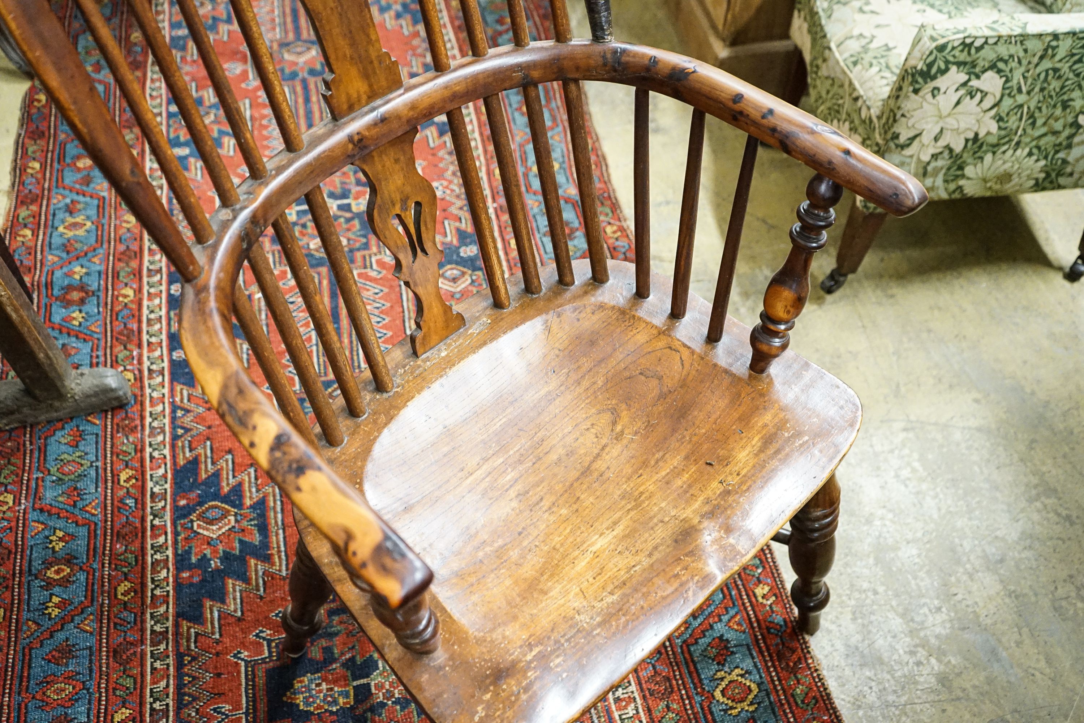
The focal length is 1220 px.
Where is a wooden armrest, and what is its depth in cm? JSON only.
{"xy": [297, 457], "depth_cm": 89.6}
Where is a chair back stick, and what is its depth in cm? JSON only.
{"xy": [643, 192], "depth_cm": 120.1}
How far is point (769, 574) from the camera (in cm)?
156.3
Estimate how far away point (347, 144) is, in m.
1.090
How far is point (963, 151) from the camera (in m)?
1.677
